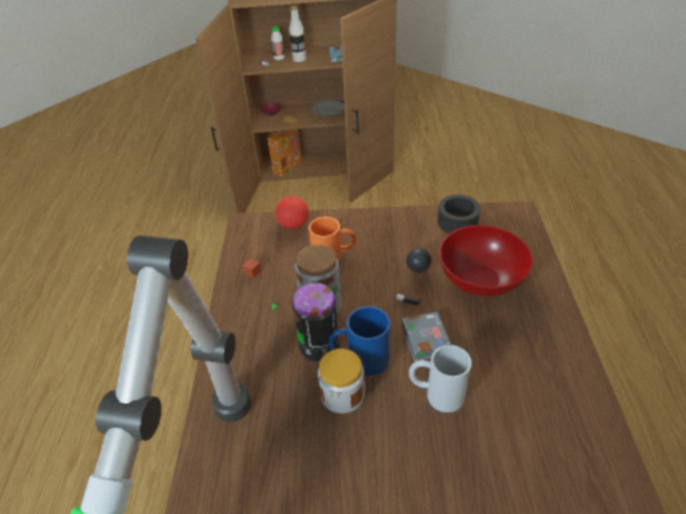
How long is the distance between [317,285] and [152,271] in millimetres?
416

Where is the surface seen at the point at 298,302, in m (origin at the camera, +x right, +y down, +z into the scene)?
(-0.081, 0.084, 1.030)

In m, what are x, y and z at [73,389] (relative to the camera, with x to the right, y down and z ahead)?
(-0.941, 0.464, 1.960)

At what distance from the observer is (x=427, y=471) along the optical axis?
94.1 cm

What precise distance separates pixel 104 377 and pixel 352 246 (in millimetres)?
1192

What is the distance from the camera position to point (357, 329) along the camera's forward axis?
3.600 feet

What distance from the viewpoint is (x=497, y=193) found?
266.4cm

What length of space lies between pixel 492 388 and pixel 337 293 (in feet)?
1.162

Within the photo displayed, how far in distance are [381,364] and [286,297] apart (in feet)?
0.947

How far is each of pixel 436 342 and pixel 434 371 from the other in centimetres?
14.1

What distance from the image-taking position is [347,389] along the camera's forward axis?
0.975 meters

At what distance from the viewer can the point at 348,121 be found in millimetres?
2364

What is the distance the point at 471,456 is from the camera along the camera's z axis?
95.7 cm

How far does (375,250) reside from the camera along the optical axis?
1345 mm

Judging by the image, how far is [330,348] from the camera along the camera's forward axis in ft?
3.517

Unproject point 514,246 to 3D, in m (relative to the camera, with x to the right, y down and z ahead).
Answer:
(0.384, -0.024, 1.256)

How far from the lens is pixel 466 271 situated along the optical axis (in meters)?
1.273
